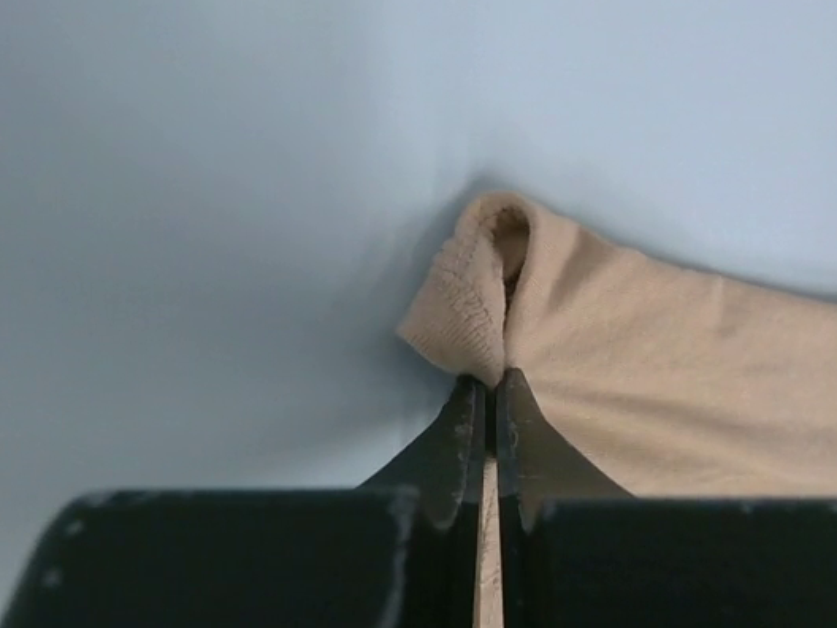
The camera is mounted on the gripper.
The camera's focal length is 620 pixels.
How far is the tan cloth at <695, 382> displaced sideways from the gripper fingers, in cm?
6.2 to the right
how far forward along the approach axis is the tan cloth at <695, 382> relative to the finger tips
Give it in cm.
1.9
